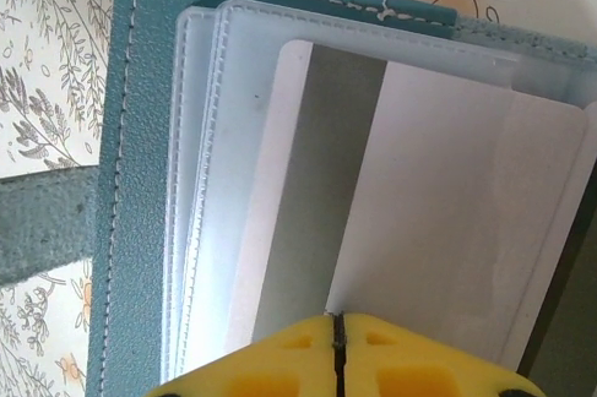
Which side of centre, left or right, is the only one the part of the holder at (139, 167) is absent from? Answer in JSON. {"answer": "right"}
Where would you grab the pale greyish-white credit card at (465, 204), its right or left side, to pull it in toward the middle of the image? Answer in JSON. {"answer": "left"}
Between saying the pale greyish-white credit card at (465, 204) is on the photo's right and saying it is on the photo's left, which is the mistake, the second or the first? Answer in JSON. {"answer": "the second"}
